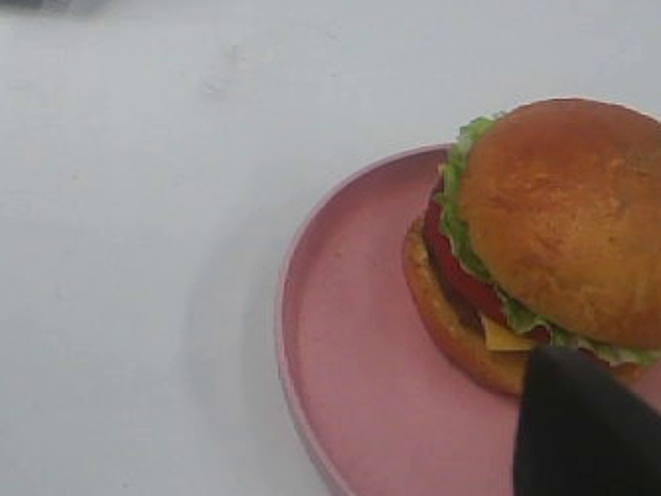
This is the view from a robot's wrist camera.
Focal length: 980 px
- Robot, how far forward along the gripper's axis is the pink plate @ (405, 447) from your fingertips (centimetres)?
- 20.2 centimetres
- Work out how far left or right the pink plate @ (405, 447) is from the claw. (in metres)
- 0.063 metres to the right
